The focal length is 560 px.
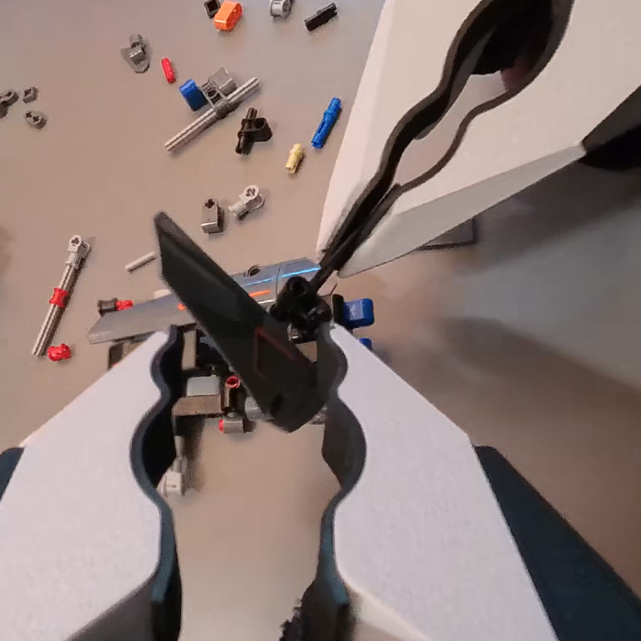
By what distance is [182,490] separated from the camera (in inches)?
8.15

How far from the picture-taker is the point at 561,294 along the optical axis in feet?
0.703

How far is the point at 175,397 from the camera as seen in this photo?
11.9cm

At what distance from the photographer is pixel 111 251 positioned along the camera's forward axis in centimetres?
27.2

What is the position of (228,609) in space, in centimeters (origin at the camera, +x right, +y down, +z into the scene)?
(-3.4, 10.7, 19.0)

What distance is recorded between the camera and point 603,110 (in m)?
0.141

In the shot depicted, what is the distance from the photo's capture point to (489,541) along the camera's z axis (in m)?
0.076

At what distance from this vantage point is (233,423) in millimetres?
208

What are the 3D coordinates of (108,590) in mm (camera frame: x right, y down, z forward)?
(-26, 34, 63)

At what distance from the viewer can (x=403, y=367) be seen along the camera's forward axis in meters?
0.215

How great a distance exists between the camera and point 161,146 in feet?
0.956
